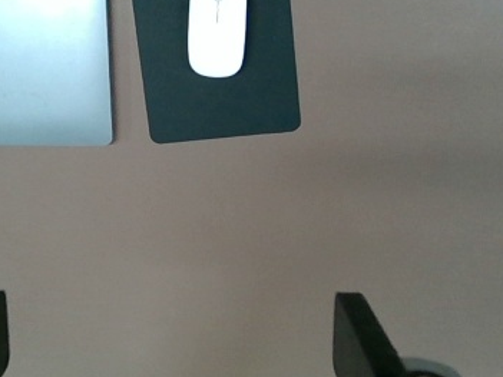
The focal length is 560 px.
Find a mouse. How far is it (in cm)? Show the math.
Position in the image: (218, 22)
Opposite edges: (188, 22), (247, 22)
Size in pixels = 247 - 188 = 59 px
Physical size ~ 6.0 cm
Depth = focal length * physical size / size in pixels = 560 * 6.0 / 59 = 56.9 cm
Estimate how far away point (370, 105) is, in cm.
59.1
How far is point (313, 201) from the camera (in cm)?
61.5
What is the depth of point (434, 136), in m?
0.59
